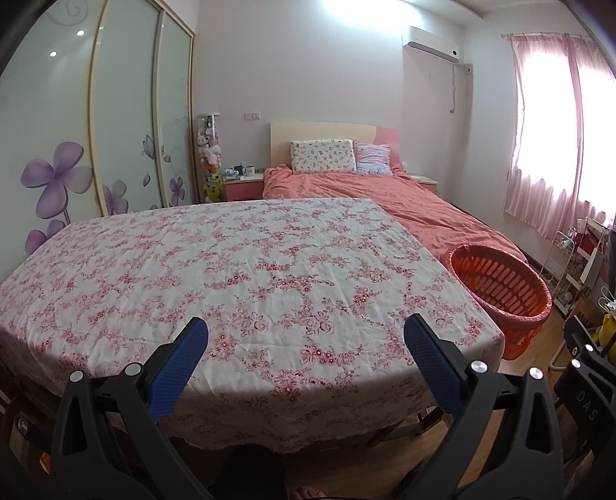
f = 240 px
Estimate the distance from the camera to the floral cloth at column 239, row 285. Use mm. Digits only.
335

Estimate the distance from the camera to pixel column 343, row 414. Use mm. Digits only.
223

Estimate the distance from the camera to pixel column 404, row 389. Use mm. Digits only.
219

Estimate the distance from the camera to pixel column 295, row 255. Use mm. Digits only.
412

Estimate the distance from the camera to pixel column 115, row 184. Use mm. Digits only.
1031

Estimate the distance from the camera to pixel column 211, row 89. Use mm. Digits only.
2014

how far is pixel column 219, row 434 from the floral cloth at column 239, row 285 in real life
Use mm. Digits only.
214

